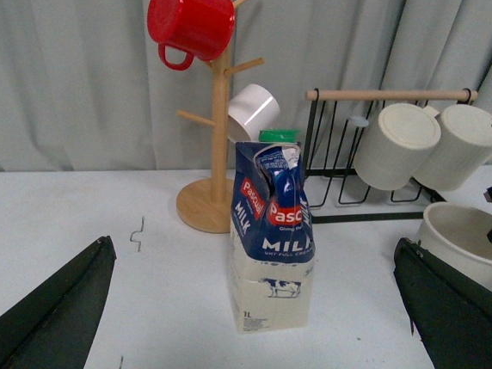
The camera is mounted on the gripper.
To aim directly at the cup @ (191, 18), the end effector must shift, in its own camera frame, up.
In camera coordinates, the cup @ (191, 18) has a depth of 33 cm.
In the left-right direction, the cup @ (191, 18) is displaced from the claw by 3 cm left.
